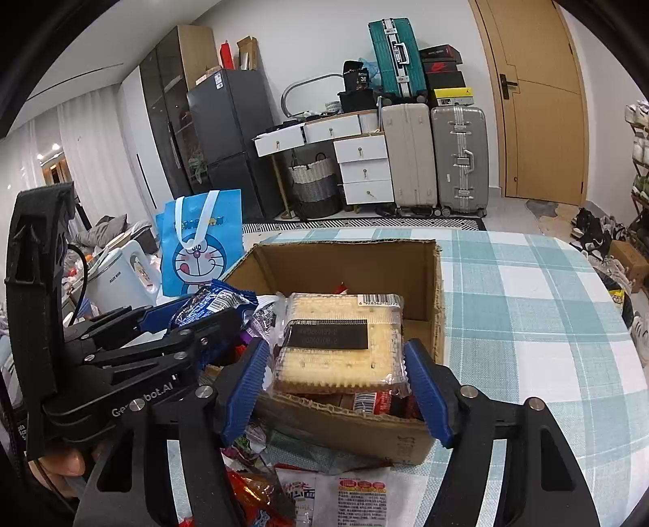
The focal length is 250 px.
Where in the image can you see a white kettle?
(117,280)

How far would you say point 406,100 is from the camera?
1.40 meters

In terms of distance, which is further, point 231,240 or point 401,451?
point 231,240

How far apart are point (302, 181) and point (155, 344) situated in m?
2.10

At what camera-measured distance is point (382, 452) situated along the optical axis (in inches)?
5.17

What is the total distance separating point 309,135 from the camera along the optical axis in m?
1.71

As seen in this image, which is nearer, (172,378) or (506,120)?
(172,378)

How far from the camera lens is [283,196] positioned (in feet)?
7.34

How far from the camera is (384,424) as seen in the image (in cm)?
9.4

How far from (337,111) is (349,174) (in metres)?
0.58

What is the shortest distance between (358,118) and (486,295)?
1.76 metres

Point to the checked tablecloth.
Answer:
(527, 324)

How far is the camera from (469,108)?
1.24 metres

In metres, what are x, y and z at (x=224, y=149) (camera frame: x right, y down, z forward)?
(-1.123, -1.316, 2.076)

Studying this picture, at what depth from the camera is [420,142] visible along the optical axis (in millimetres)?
1497

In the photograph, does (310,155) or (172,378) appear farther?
(310,155)

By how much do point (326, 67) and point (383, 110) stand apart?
1.08 meters

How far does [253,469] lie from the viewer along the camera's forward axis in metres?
0.15

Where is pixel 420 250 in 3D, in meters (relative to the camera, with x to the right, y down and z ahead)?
(0.073, -0.026, 0.207)
